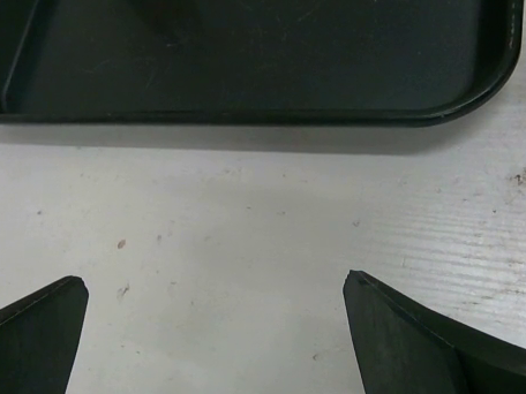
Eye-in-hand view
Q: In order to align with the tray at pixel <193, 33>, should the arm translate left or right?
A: Left.
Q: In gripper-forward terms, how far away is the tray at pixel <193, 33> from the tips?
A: 19.2 centimeters.
